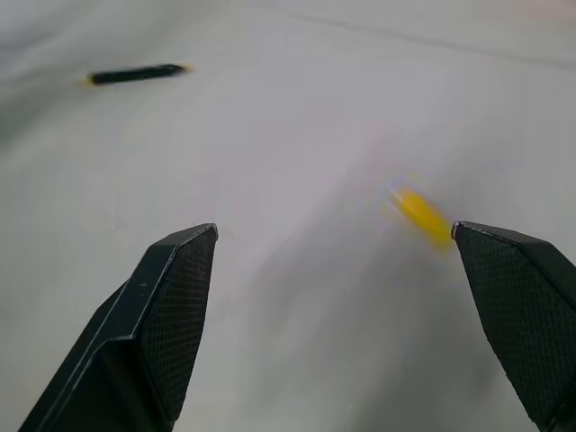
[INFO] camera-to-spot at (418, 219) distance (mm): 188
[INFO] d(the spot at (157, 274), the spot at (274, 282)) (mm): 115
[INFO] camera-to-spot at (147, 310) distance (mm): 61
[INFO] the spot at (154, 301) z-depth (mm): 63
